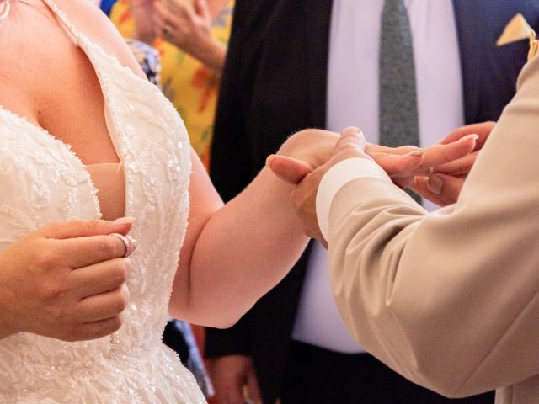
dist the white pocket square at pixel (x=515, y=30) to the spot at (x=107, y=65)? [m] 0.759 m
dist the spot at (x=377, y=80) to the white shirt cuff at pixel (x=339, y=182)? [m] 0.785 m
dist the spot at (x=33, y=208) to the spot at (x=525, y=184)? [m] 0.506 m
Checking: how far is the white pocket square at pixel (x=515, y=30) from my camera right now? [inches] 83.9 in
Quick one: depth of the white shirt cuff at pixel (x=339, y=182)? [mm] 1386 mm
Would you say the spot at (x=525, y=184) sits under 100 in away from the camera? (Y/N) Y
